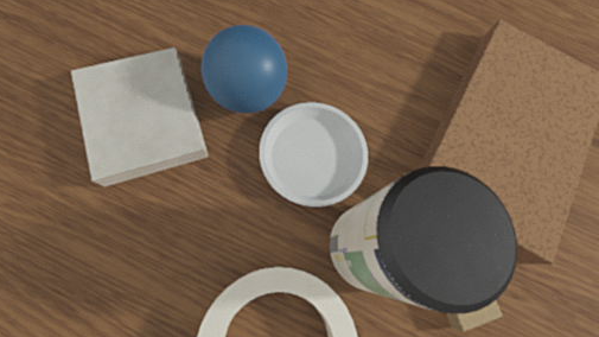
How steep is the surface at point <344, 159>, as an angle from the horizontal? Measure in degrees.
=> 0 degrees.
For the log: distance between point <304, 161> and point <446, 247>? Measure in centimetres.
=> 15 centimetres.
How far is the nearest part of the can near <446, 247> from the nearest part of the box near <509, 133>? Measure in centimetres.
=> 2 centimetres.
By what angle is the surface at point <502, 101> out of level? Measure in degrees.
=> 0 degrees.
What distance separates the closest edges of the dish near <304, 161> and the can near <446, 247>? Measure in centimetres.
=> 1 centimetre.
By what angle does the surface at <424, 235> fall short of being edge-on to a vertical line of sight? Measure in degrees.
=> 90 degrees.
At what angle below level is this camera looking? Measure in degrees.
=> 73 degrees.
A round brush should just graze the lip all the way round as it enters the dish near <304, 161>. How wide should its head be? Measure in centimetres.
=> 8 centimetres.
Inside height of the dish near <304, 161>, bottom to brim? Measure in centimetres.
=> 1 centimetre.
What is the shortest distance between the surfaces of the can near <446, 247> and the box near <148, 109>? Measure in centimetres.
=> 12 centimetres.
